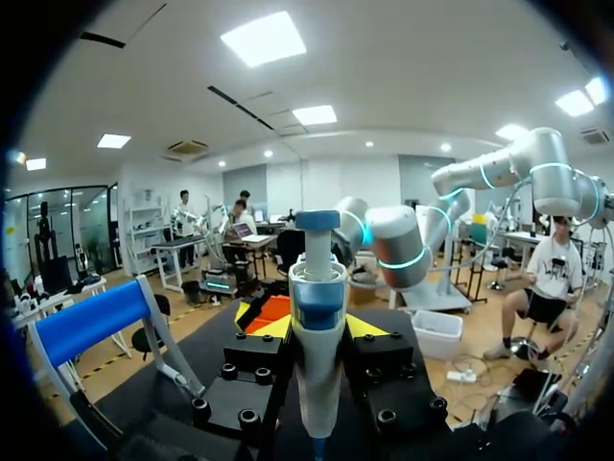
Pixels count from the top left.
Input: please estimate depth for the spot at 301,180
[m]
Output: About 5.402m from the camera.
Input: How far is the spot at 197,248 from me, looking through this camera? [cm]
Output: I'd estimate 456.2cm.
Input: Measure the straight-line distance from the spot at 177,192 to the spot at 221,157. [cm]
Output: Around 159.5cm, point to point.
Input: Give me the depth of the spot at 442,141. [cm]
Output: Looks like 329.1cm.
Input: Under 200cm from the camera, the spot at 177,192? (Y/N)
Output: N
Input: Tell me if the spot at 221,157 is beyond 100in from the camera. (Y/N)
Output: Y
